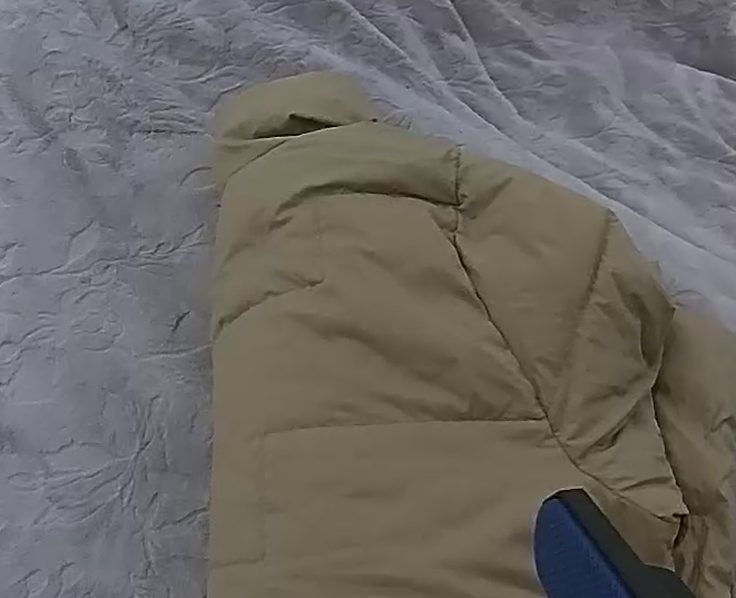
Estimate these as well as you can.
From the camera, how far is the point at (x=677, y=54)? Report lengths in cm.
about 71.8 centimetres

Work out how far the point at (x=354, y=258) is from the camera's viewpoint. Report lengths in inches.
about 13.2 inches

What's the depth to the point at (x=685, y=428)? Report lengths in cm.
about 36.5 centimetres

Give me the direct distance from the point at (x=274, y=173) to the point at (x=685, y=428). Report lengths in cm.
about 27.7 centimetres

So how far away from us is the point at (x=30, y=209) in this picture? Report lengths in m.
about 0.428 metres

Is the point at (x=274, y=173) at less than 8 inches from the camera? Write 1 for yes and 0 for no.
0

